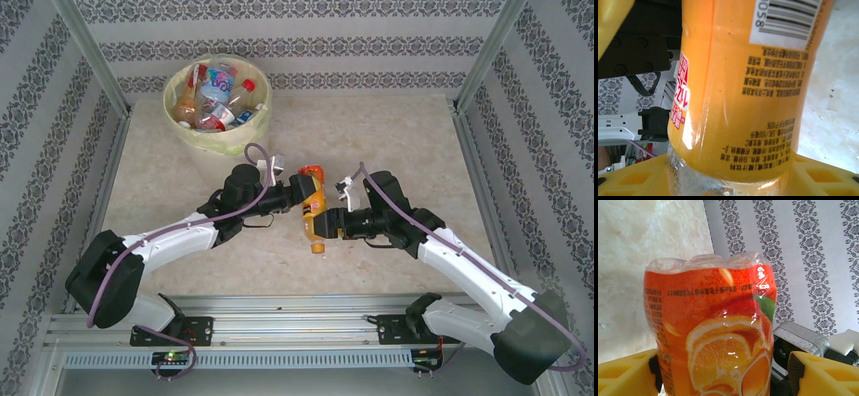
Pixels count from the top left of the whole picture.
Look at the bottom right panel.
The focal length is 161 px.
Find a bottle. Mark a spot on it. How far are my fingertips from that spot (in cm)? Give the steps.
Where the fingertips would meet: pixel (727, 358), depth ≈ 9.4 cm
Bottle: pixel (712, 322), depth ≈ 6.8 cm
Ahead = object depth − fingertip depth = 6.8 − 9.4 = -2.6 cm
Right of the fingertips ≈ -0.6 cm
Down from the fingertips ≈ -2.4 cm
Total distance = √(ahead² + right² + down²) = √((-2.6)² + (-0.6)² + (-2.4)²) = 3.6 cm
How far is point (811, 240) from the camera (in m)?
0.560
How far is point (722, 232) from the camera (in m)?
0.674
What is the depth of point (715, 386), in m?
0.071
